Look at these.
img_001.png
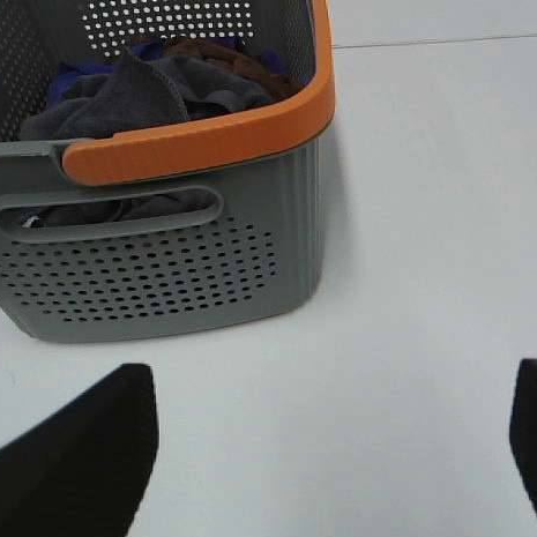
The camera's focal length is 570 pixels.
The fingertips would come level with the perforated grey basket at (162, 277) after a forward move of 0.238m.
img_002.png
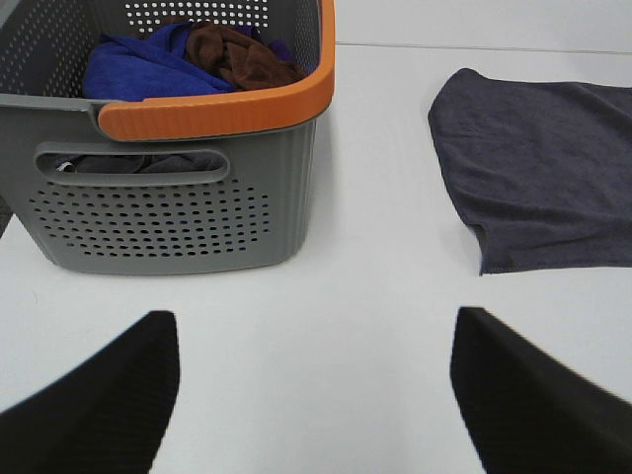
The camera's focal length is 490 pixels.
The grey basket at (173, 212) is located 0.259m from the end effector's fingertips.
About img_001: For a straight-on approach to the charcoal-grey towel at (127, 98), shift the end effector 0.150m left and 0.027m up.
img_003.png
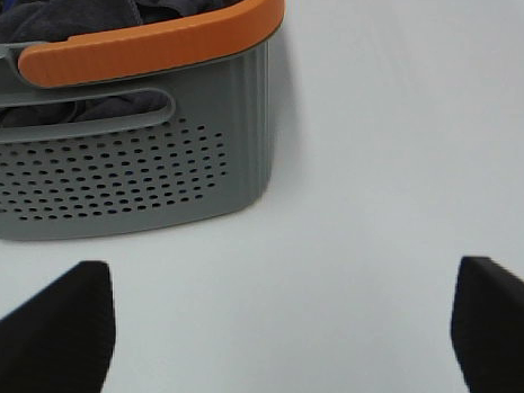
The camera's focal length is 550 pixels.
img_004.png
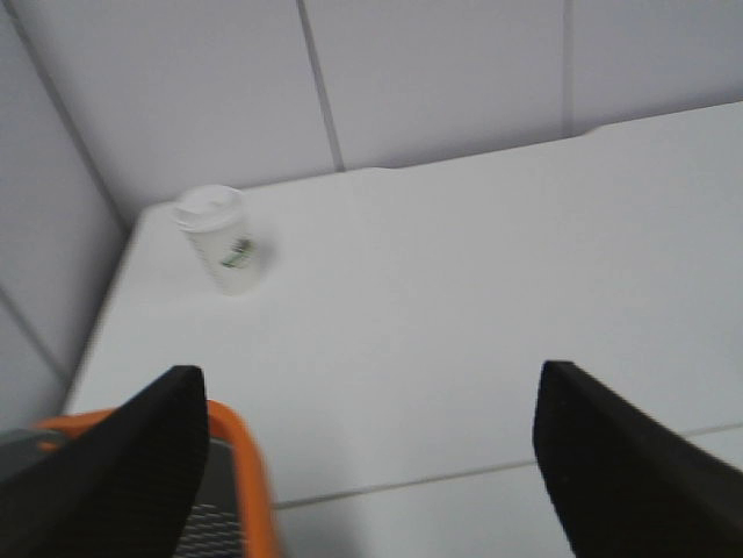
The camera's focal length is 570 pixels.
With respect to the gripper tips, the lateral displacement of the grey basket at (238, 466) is 0.065m left.
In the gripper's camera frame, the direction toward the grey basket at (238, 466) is down.
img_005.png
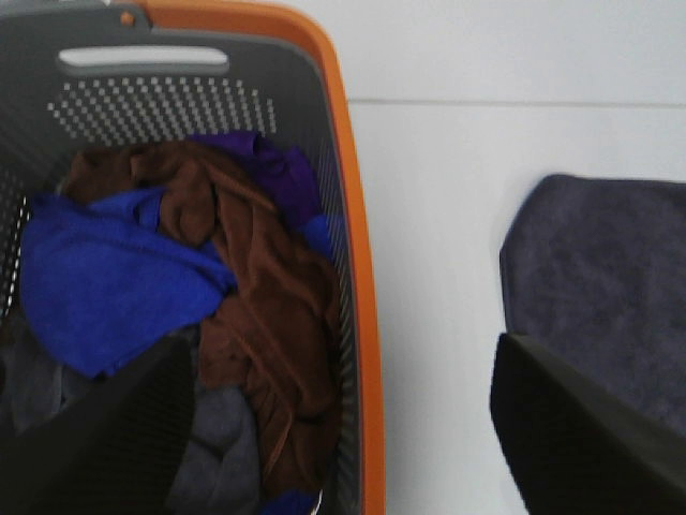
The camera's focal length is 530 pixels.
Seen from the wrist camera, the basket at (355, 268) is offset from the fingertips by 0.010m right.
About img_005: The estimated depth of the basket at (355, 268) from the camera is 0.275m.
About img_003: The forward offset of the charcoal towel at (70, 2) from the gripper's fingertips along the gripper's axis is 0.346m.
